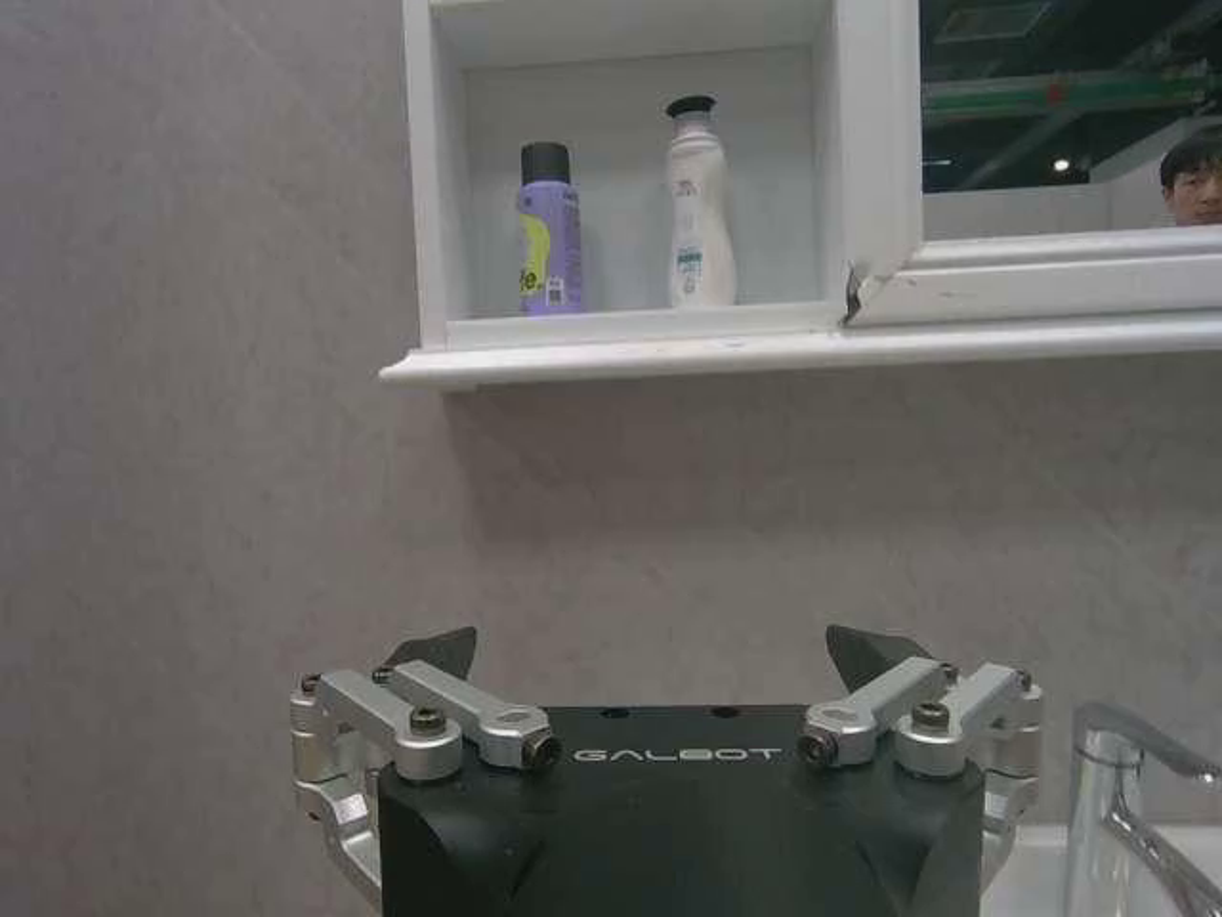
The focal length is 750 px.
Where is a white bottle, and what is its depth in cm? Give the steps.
Position in the image: (699, 205)
Edges: (697, 96), (704, 306)
Apparent span = √((704 - 697)² + (306 - 96)²) = 210 px
Real span ≈ 14.5 cm
Depth = focal length · real span / apparent span = 750 · 14.5 / 210 = 51.8 cm
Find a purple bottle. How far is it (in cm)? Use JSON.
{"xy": [545, 228], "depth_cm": 50.7}
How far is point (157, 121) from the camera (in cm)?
60.5
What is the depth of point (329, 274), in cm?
60.2
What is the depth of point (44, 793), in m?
0.65
